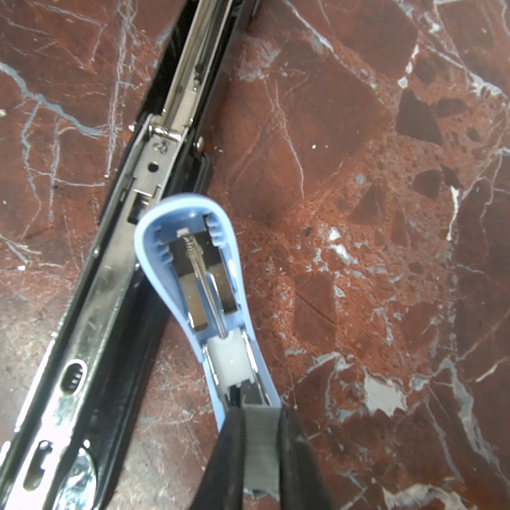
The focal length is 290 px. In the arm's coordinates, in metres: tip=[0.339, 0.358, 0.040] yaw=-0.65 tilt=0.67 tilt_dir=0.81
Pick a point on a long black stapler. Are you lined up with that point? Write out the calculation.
Long black stapler: at (107, 309)
Spot straight below the gripper: (254, 421)
Gap right in the picture ≈ -0.049 m
Gap up in the picture ≈ 0.035 m
Picture right, in the arm's axes = (cos(yaw), sin(yaw)) = (cos(-0.65), sin(-0.65)) = (0.796, -0.605)
Picture up, in the arm's axes = (-sin(yaw), cos(yaw)) = (0.605, 0.796)
Move = gap right × picture right + gap up × picture up = -0.049 × (0.796, -0.605) + 0.035 × (0.605, 0.796) = (-0.018, 0.058) m
Goal = tip + move = (0.339, 0.358) + (-0.018, 0.058) = (0.321, 0.416) m
Length of the move = √((-0.018)² + 0.058²) = 0.061 m
Lined up (within 0.02 m)? 0.061 ≥ 0.02, so no
